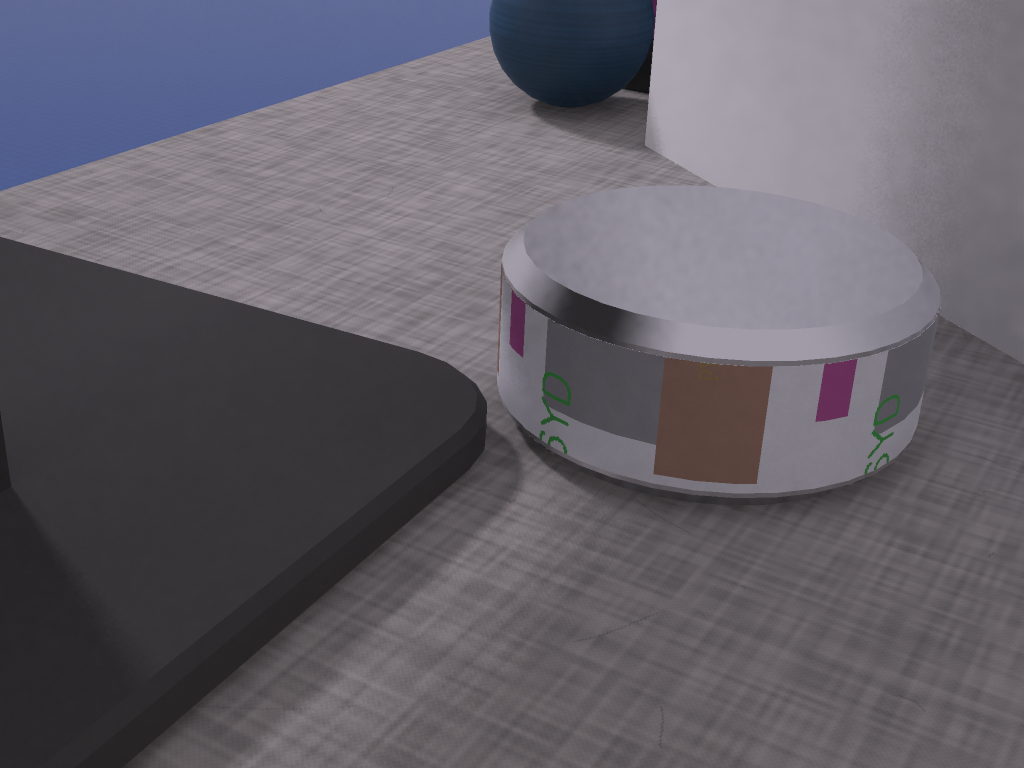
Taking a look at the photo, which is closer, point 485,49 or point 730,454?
point 730,454

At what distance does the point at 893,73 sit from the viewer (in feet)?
1.084

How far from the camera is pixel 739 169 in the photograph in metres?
0.398

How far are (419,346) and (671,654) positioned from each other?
0.116 m

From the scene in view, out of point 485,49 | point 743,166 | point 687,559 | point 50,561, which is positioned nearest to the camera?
point 50,561

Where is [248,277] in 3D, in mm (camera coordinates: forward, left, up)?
(333, 65, 26)

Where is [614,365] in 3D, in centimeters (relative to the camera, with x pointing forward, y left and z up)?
(23.6, -1.8, 0.3)

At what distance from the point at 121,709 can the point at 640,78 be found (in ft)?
1.240

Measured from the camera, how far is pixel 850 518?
24.3 cm

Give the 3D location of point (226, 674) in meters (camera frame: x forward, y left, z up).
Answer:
(0.194, 0.041, -0.042)

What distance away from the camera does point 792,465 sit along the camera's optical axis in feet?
0.783

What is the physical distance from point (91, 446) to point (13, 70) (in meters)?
4.039

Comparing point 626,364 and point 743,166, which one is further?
point 743,166

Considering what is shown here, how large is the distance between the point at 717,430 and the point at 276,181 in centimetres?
20.6

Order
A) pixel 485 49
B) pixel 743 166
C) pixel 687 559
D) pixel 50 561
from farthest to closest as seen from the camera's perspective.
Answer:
pixel 485 49, pixel 743 166, pixel 687 559, pixel 50 561

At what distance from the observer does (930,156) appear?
323 mm

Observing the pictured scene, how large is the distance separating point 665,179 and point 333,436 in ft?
0.667

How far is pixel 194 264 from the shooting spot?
0.339 meters

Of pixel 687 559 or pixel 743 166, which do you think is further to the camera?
pixel 743 166

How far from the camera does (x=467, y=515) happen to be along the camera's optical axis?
0.239 metres

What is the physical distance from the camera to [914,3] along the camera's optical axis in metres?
0.320

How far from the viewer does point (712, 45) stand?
1.316 feet

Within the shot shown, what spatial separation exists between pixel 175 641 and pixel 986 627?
12.5 centimetres
